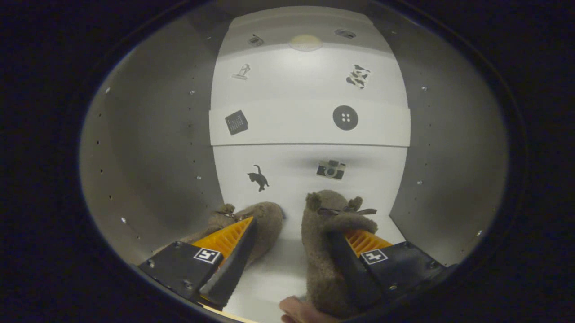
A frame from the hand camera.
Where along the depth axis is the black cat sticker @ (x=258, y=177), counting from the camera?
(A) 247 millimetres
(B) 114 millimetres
A
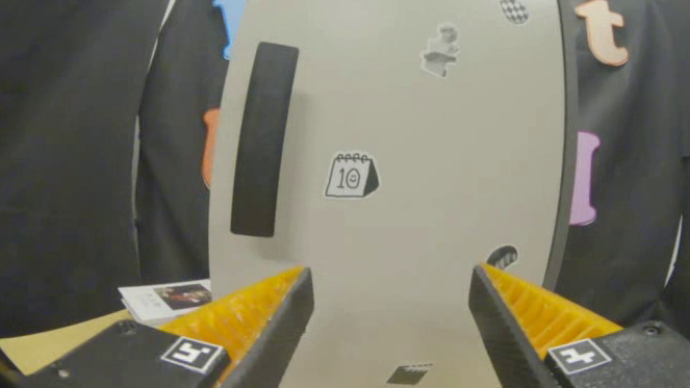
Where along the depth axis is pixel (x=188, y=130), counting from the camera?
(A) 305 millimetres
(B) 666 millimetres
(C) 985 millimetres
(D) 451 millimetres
C
